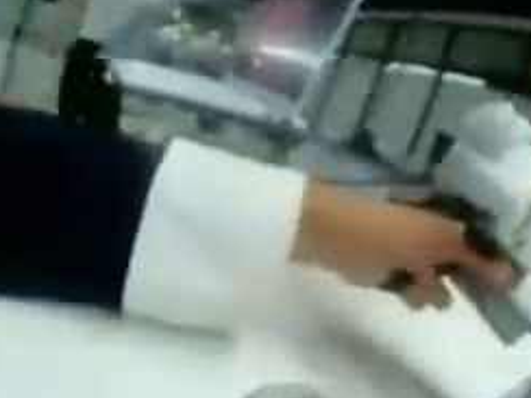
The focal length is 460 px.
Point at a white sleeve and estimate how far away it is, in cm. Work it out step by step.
Pixel: (220, 220)
Edges: (142, 223), (283, 263)
Size in pixels = sqrt((283 - 142)**2 + (263 - 223)**2) = 147 px
True size ~ 8.8 cm
Distance from the camera = focal length * true size / size in pixels = 460 * 8.8 / 147 = 27.5 cm
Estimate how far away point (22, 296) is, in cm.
26.7
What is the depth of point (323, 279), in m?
0.479
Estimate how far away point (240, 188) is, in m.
0.276
